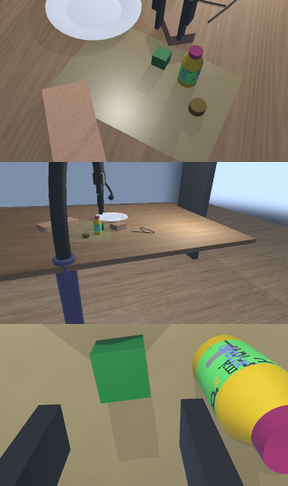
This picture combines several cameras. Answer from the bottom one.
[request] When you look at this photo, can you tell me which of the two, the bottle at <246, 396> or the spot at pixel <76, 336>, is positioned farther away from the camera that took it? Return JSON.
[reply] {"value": "spot at pixel <76, 336>"}
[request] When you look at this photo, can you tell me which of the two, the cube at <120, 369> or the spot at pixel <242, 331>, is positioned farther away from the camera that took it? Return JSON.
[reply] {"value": "spot at pixel <242, 331>"}
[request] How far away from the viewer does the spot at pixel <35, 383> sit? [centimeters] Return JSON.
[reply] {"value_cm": 21.2}
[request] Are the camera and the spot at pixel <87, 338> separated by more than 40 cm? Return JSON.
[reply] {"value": false}
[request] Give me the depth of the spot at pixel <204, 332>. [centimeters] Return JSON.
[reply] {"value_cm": 19.7}
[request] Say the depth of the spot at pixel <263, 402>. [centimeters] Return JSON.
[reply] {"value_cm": 12.2}
